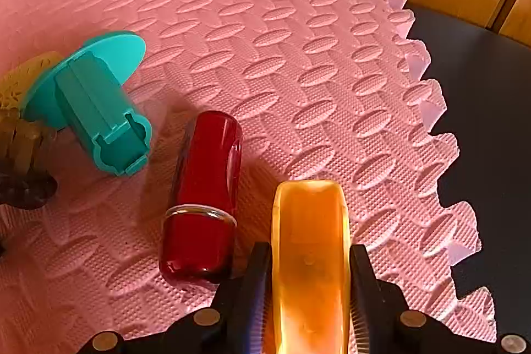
When the pink foam mat at x=261, y=44 and the orange translucent case at x=310, y=264 are compared by camera distance, the farther is the pink foam mat.
Along the camera's viewing axis, the red tube at x=206, y=198 is 11 centimeters out.
